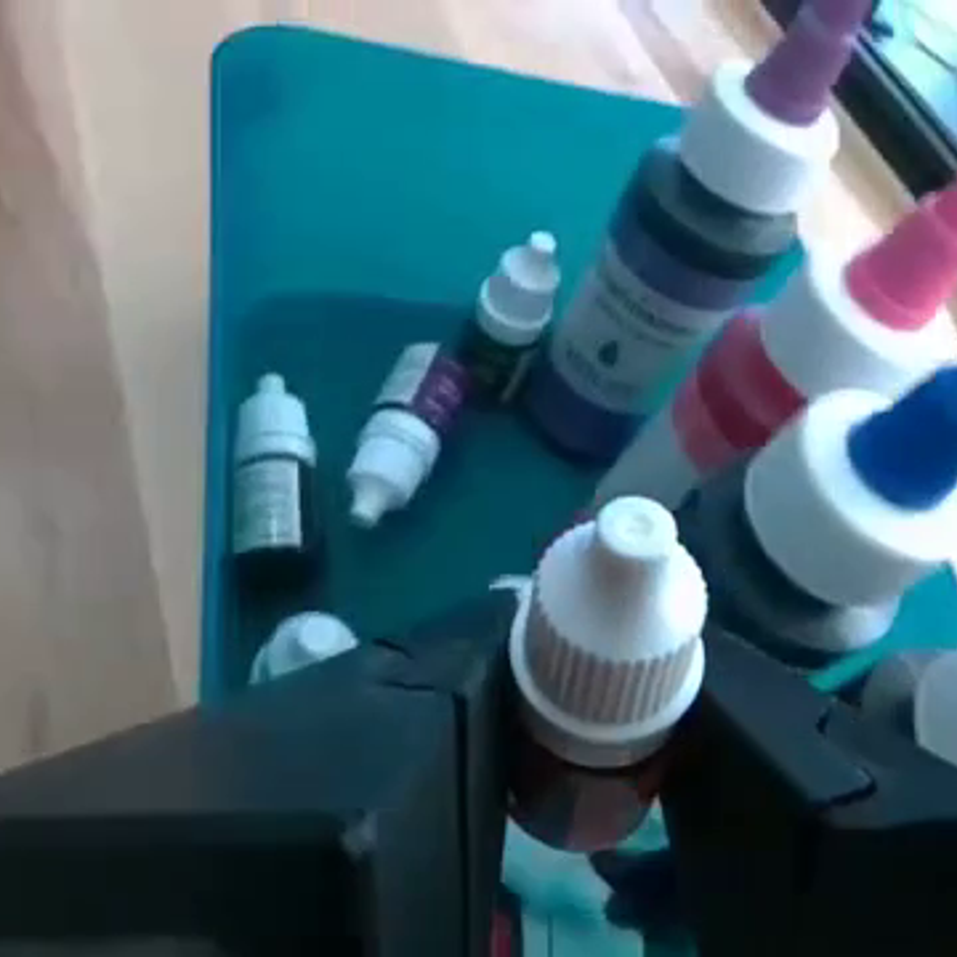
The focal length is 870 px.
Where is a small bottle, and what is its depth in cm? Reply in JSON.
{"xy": [421, 397], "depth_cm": 19.6}
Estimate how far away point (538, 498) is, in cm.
21.3
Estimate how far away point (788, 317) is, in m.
0.134
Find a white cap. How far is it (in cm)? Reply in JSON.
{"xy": [610, 620], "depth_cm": 7.3}
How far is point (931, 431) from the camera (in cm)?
10.2
